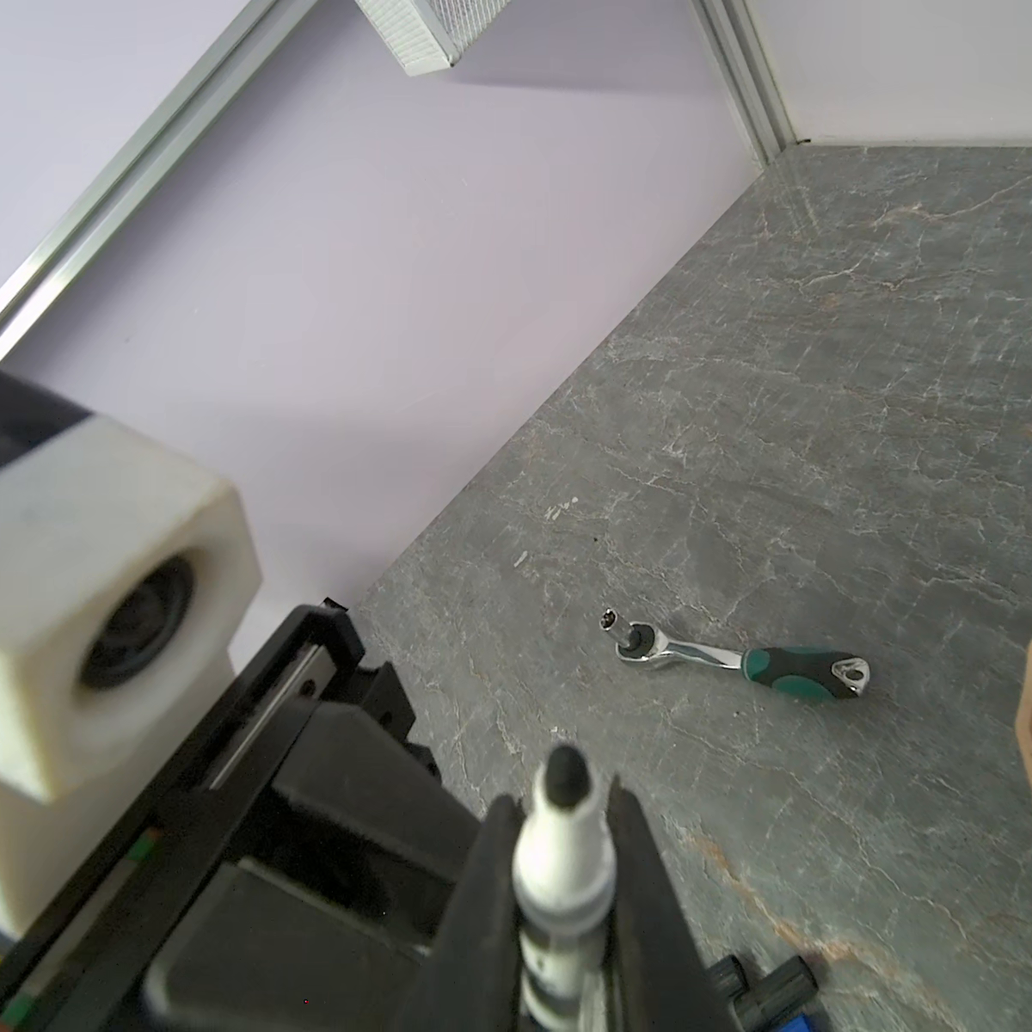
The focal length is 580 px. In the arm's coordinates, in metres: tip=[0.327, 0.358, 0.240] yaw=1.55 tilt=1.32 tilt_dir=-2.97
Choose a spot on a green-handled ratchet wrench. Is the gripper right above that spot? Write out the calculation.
Green-handled ratchet wrench: at (732, 660)
Where the gripper would land: (905, 990)
Gap right in the image ≈ -0.034 m
Gap up in the image ≈ 0.142 m
Image right, in the arm's axes = (cos(yaw), sin(yaw)) = (cos(1.55), sin(1.55)) = (0.021, 1.000)
Image up, in the arm's axes = (-sin(yaw), cos(yaw)) = (-1.000, 0.021)
Move = gap right × image right + gap up × image up = -0.034 × (0.021, 1.000) + 0.142 × (-1.000, 0.021) = (-0.143, -0.031) m
New position = tip + move = (0.327, 0.358) + (-0.143, -0.031) = (0.184, 0.327) m
Length of the move = √((-0.143)² + (-0.031)²) = 0.146 m
Lined up (within 0.02 m)? 0.146 ≥ 0.02, so no
